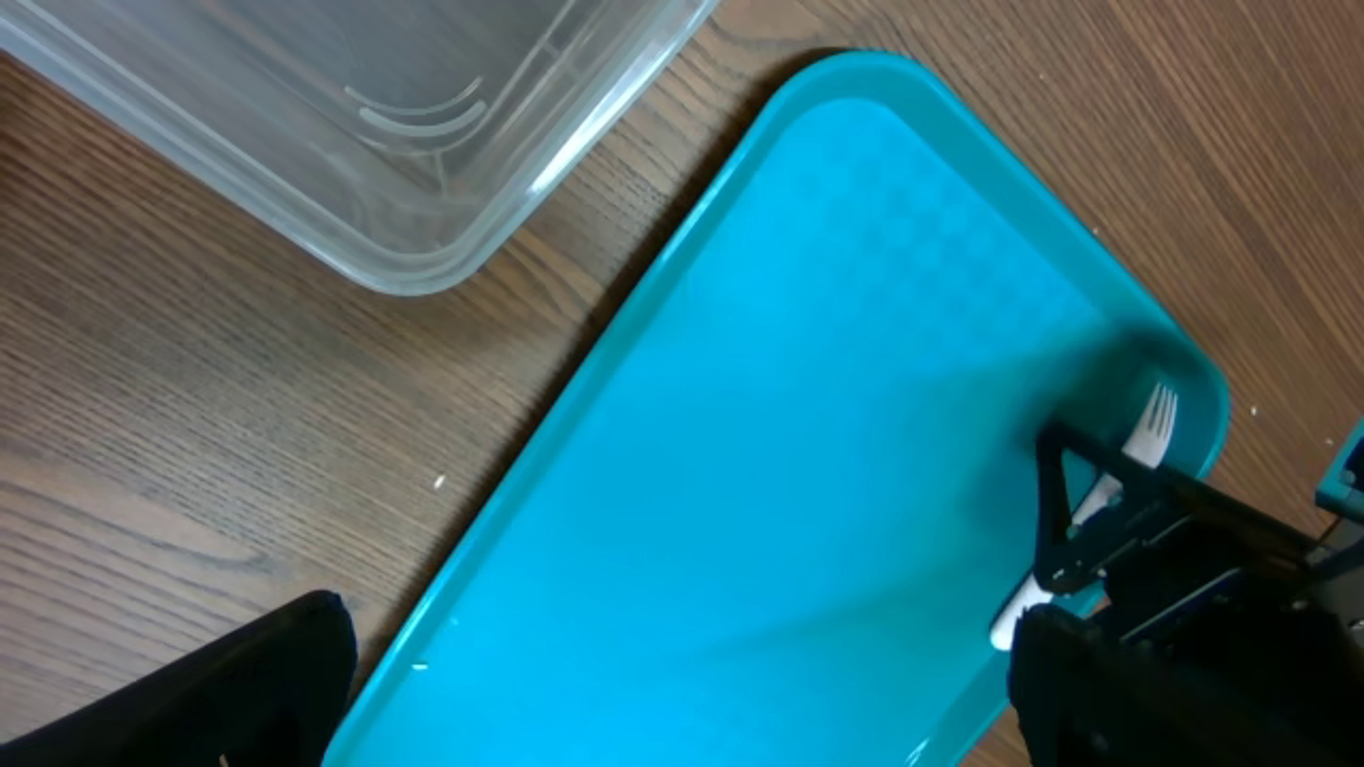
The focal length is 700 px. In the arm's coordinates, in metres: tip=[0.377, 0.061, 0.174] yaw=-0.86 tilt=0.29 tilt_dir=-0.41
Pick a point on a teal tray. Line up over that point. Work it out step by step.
Teal tray: at (736, 567)
Spot straight below the gripper: (557, 321)
Error right in the image ≈ 0.076 m
Error up in the image ≈ -0.120 m
Image right, in the arm's axes = (cos(yaw), sin(yaw)) = (cos(-0.86), sin(-0.86)) = (0.652, -0.758)
Image up, in the arm's axes = (-sin(yaw), cos(yaw)) = (0.758, 0.652)
Move = error right × image right + error up × image up = 0.076 × (0.652, -0.758) + (-0.120) × (0.758, 0.652) = (-0.041, -0.136) m
New position = tip + move = (0.377, 0.061) + (-0.041, -0.136) = (0.336, -0.075) m
Length of the move = √((-0.041)² + (-0.136)²) = 0.142 m
Lined up already (within 0.02 m)? 0.142 ≥ 0.02, so no
